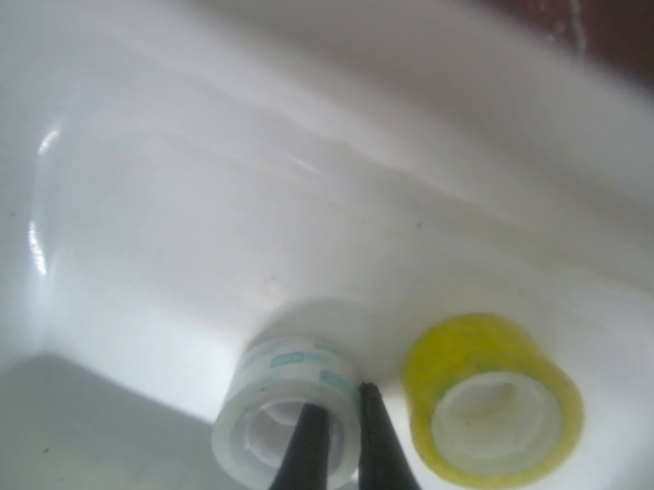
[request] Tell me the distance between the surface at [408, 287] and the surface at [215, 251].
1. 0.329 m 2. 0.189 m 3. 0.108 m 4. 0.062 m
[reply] 4
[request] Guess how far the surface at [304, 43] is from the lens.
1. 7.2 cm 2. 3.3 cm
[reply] 1
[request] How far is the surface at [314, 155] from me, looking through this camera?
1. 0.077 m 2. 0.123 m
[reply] 1
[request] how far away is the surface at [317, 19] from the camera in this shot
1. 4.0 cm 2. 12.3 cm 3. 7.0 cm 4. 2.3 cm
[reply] 3
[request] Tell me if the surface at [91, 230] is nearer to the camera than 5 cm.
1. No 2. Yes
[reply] 1
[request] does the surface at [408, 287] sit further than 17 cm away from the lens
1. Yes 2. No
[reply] 2
